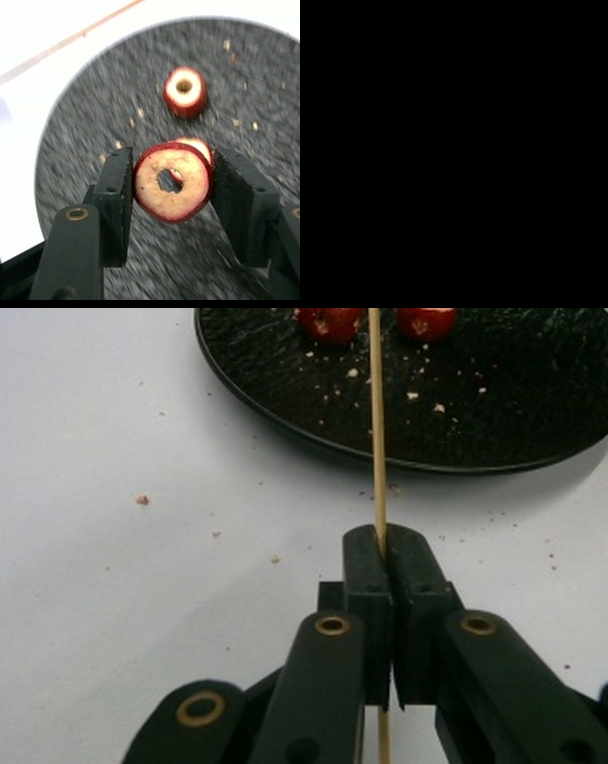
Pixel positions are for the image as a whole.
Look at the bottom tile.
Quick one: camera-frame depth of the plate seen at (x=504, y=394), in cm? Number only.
18.3
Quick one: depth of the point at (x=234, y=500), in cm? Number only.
16.0
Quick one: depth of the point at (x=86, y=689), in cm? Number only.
12.3
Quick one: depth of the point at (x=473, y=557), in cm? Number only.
14.8
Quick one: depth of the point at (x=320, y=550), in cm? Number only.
14.9
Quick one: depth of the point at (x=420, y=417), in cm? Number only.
17.2
